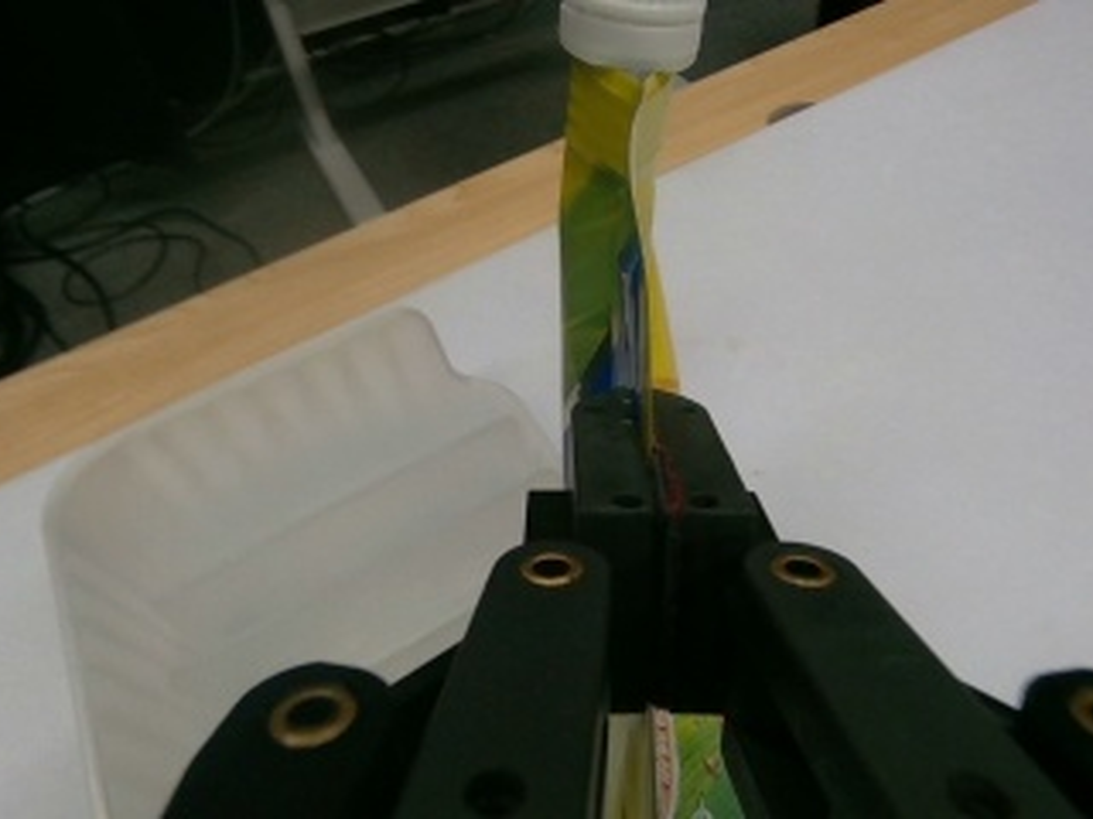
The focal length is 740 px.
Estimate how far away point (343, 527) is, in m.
0.281
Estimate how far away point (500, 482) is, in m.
0.303
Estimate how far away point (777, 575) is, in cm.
7.2
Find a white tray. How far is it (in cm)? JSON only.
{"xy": [227, 564], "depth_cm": 26.4}
